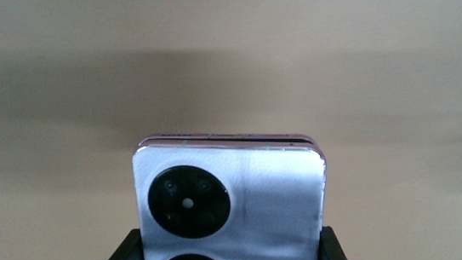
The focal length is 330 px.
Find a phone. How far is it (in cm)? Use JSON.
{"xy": [231, 204], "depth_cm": 12.4}
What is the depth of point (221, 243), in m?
0.129
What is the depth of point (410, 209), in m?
0.355
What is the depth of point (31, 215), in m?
0.332
